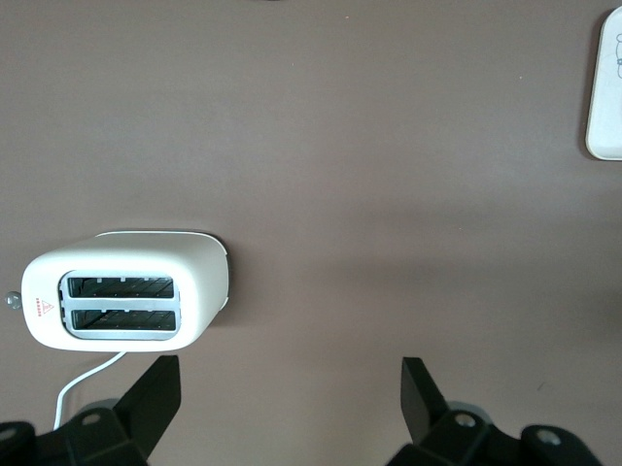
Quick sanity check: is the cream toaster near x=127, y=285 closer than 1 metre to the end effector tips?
yes

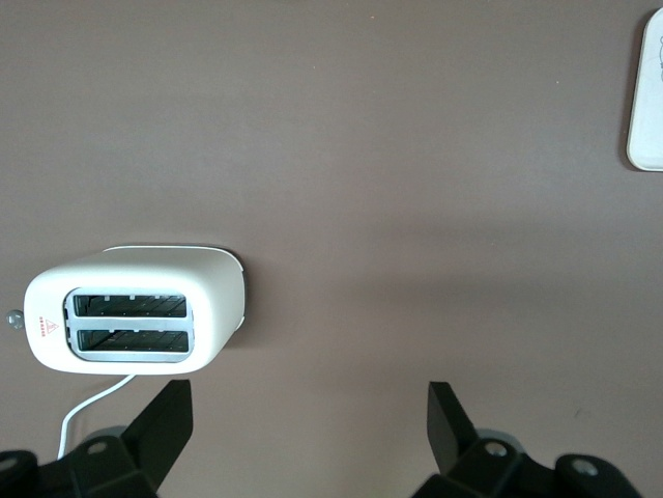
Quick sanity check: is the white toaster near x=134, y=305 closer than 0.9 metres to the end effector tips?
yes

